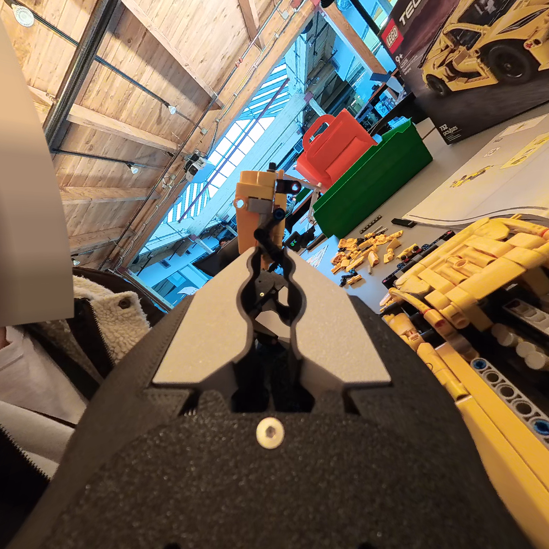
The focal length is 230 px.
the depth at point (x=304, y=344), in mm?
74 millimetres
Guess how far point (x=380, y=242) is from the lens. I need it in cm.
40.6 centimetres
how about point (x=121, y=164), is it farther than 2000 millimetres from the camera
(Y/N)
Y
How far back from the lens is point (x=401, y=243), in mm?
353 millimetres
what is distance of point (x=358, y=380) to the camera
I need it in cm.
6.4 centimetres
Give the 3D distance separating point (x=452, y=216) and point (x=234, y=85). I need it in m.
5.584 metres
